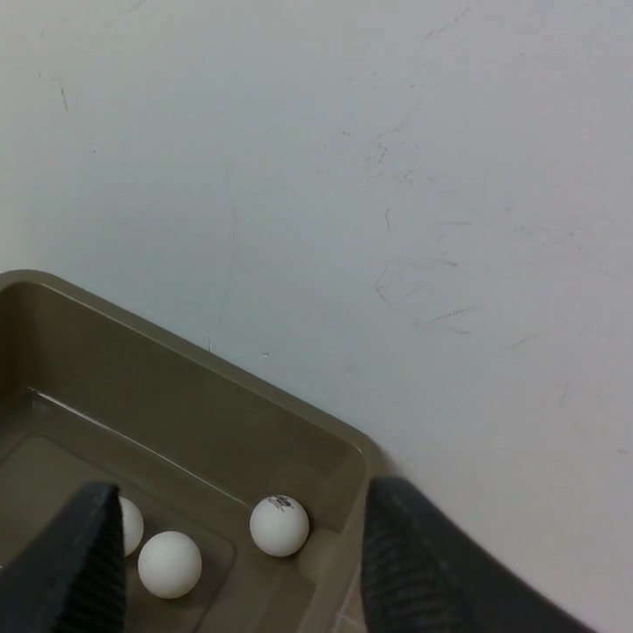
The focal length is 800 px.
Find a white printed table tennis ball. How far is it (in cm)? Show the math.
Location: (278, 521)
Edges: (279, 495), (279, 556)
Apparent size = 556 - 495 = 61 px
Real size ≈ 4.0 cm
Distance = focal length × real size / apparent size = 800 × 4.0 / 61 = 52.5 cm
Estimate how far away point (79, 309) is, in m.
0.56
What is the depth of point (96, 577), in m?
0.10
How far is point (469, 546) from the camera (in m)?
0.09
